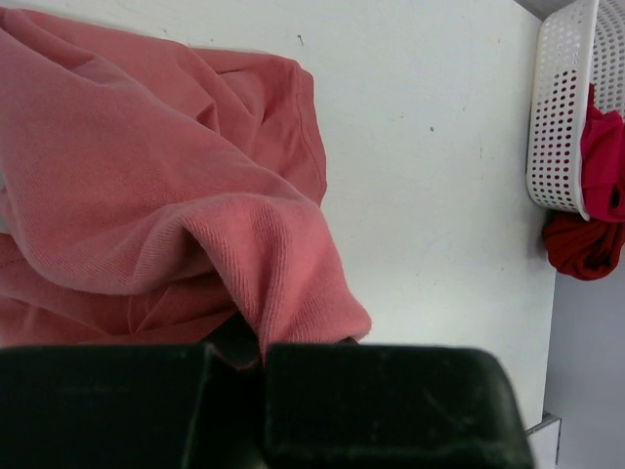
Input: Measure the salmon t-shirt @ (146, 176) to the surface at (368, 160), straight line.
Output: 29.4 centimeters.
Input: How far away from the viewer does the surface at (426, 77) sit?
Output: 45.9 centimeters.
Input: The salmon t-shirt @ (146, 176): more than 10 centimeters from the lens or not?
Output: Yes.
